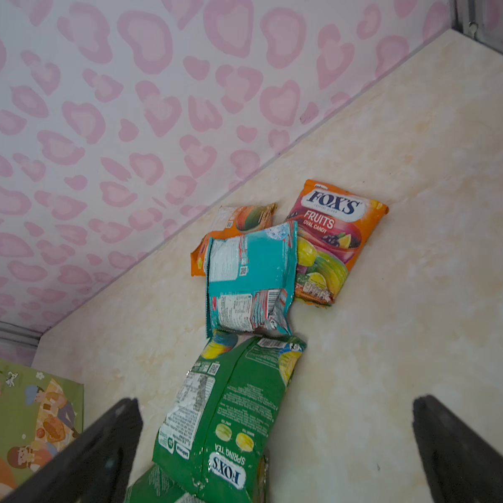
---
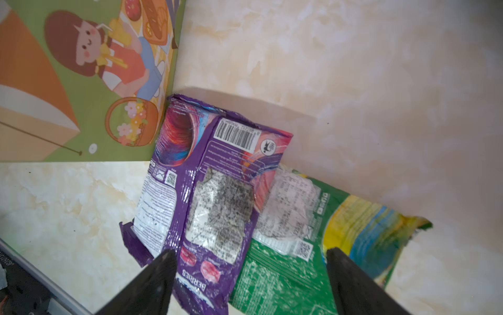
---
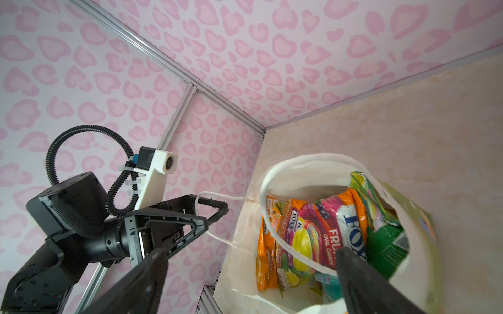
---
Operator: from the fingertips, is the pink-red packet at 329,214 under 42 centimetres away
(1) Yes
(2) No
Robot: 1
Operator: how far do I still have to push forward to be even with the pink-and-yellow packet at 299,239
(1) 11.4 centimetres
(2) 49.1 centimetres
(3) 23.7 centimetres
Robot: 1
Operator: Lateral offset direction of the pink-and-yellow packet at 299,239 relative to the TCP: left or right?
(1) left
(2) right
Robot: 2
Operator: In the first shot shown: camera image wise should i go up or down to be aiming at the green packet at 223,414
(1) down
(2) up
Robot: 1
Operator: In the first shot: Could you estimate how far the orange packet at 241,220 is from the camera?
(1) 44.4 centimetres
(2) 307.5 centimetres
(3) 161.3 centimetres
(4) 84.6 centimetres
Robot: 1
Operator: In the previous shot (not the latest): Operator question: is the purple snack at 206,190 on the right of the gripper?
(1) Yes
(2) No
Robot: 2
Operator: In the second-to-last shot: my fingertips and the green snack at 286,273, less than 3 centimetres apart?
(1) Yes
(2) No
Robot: 2
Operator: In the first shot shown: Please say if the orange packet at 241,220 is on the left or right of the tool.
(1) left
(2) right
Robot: 1
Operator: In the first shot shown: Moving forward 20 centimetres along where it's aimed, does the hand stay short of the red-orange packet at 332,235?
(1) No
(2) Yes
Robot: 2
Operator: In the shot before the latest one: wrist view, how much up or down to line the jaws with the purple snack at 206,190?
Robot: up: 0.5 centimetres
